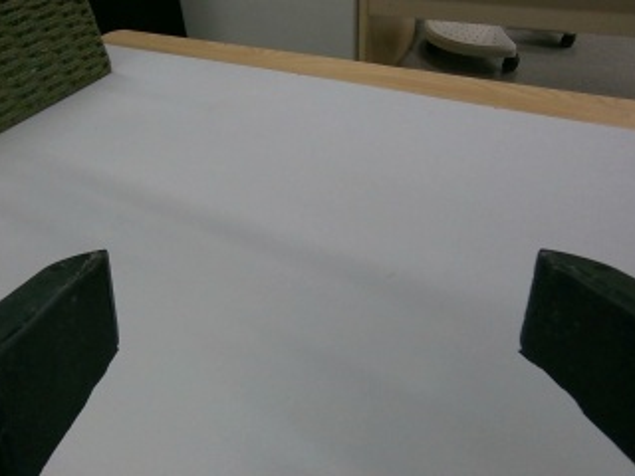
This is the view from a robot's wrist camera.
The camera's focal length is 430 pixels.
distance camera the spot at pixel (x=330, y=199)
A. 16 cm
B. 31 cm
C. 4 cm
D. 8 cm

B

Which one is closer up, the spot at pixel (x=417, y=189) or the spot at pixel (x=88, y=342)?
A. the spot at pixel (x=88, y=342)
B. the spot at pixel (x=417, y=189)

A

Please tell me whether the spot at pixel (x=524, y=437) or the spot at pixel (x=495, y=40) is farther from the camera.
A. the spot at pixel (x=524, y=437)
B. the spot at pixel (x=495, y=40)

B

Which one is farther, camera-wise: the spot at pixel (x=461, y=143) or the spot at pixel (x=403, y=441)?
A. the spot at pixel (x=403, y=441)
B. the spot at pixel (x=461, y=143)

B

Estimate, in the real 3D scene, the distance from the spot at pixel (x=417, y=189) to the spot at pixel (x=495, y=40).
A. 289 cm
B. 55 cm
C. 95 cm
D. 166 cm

D

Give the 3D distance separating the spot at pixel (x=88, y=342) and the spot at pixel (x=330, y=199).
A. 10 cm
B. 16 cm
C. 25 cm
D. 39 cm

C

